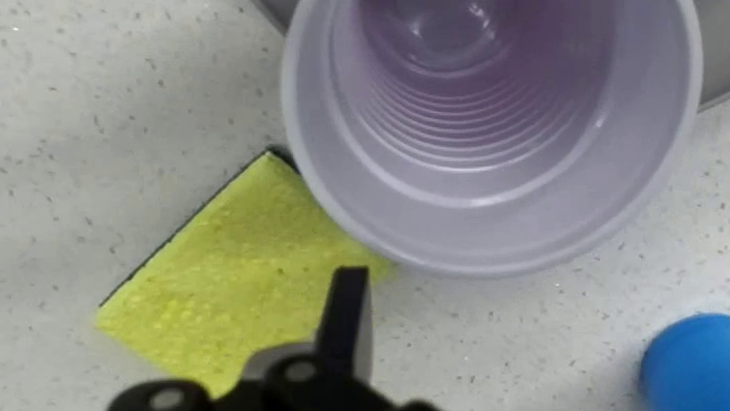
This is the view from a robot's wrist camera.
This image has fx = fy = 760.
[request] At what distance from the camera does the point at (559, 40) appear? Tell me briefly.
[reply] 238 millimetres or so.
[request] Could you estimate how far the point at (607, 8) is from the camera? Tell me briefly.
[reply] About 195 millimetres.
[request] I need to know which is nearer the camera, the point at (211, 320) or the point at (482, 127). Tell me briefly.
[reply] Pretty sure it's the point at (482, 127).
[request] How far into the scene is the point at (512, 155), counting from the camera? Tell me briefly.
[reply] I'd say 220 millimetres.
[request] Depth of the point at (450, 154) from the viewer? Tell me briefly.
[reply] It's roughly 226 millimetres from the lens.
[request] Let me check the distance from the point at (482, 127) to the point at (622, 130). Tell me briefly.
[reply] Estimated: 61 millimetres.
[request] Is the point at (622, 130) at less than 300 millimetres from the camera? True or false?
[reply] true
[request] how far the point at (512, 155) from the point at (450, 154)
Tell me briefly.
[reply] approx 18 millimetres
